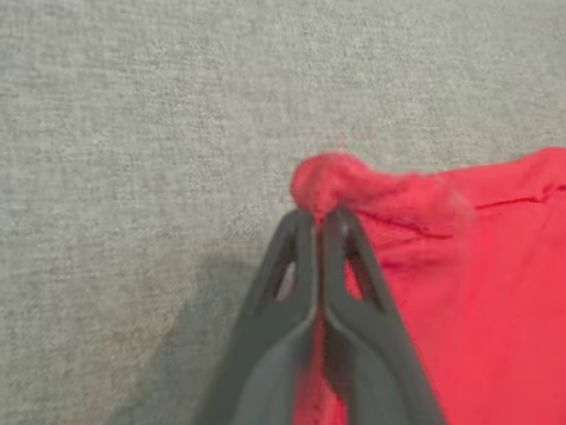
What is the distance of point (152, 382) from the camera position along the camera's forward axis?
13.2 cm

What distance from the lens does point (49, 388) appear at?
12.2 centimetres

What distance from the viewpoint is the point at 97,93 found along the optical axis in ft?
0.491

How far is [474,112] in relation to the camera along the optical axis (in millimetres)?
216

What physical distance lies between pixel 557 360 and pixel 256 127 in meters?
0.120

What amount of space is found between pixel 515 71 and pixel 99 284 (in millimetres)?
193

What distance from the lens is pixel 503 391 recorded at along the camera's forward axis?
169 millimetres

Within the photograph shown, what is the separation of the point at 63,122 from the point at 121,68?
2.3 centimetres

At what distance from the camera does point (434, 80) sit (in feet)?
0.698

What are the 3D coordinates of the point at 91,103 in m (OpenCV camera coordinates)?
(-0.048, -0.028, 0.148)

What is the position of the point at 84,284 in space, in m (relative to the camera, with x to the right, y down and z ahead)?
(-0.045, 0.016, 0.132)

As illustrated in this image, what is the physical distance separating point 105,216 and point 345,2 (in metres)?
0.121

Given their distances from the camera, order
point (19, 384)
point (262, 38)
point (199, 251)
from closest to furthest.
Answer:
point (19, 384) → point (199, 251) → point (262, 38)

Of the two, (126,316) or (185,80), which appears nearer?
(126,316)

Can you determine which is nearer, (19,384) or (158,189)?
(19,384)

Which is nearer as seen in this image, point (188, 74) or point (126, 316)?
point (126, 316)

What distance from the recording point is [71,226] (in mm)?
135

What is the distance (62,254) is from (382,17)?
0.145 metres

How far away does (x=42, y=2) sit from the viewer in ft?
0.496

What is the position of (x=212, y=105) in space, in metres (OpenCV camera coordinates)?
(-0.020, -0.031, 0.164)

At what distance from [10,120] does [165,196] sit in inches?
1.59

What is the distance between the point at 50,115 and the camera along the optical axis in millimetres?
142

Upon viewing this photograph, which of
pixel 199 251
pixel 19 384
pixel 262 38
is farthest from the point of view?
pixel 262 38
